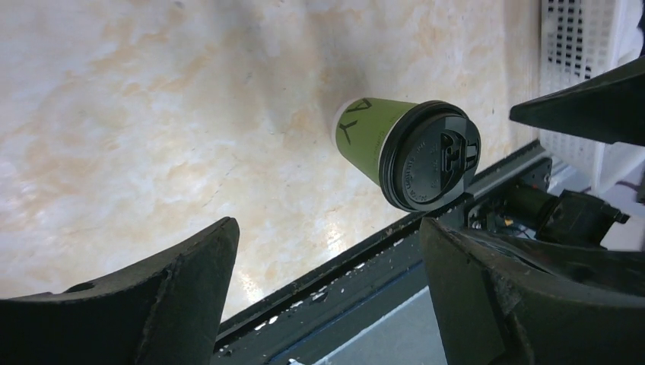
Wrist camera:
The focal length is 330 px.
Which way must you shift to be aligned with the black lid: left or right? Right
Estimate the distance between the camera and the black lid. 241 mm
